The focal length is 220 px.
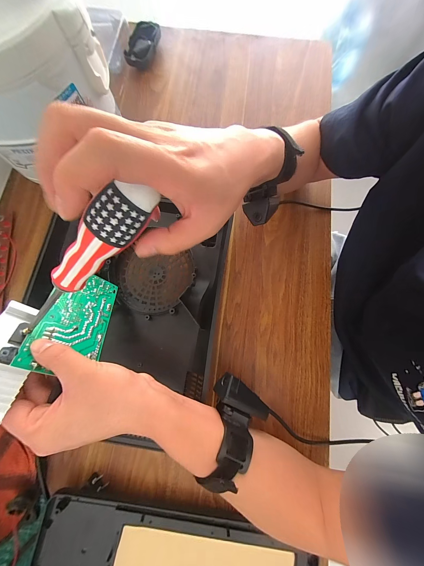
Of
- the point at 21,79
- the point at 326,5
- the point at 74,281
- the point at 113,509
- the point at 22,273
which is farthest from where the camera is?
the point at 326,5

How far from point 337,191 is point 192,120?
13.01 inches

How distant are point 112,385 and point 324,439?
12.25 inches

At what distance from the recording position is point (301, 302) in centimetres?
35.7

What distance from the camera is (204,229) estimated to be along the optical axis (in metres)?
0.173

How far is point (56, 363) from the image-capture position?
0.195 meters

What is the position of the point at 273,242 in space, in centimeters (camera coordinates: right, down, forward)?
(11.0, -7.2, 38.2)

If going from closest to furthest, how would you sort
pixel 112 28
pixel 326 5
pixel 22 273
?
pixel 22 273, pixel 112 28, pixel 326 5

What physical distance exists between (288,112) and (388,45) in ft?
3.670

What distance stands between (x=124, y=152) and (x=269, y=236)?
1.029 ft

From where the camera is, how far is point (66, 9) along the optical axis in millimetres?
236

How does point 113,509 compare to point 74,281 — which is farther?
point 113,509

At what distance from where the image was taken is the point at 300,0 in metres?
0.784

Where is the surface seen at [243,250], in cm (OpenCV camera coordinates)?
(5.7, -5.6, 37.7)

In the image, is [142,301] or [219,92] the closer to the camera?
[142,301]

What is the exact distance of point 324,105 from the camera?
43.4 cm

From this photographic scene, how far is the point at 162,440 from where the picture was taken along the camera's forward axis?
0.685 ft

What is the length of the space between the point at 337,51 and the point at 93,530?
5.733ft

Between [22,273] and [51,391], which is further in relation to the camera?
[22,273]

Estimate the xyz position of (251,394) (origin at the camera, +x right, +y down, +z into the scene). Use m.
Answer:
(0.049, 0.136, 0.264)

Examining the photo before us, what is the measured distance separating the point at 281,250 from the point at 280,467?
298 millimetres

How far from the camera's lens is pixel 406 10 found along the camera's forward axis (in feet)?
2.798

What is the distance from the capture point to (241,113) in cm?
44.8
